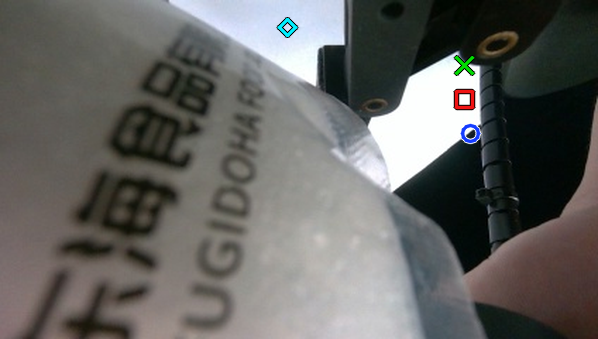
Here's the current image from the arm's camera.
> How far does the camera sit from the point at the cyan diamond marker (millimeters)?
209 millimeters.
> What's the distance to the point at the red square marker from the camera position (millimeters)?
329 millimeters.
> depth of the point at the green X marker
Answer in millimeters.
296 millimeters.
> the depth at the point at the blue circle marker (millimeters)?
375 millimeters.
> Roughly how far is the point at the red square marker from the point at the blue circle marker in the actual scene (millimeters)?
64 millimeters.
